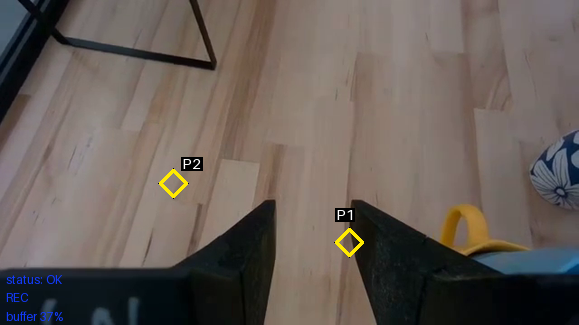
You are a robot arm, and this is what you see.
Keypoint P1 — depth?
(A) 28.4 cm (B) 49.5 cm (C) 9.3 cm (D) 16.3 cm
A

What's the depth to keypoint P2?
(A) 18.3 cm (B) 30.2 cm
B

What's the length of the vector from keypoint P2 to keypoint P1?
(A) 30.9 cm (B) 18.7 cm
B

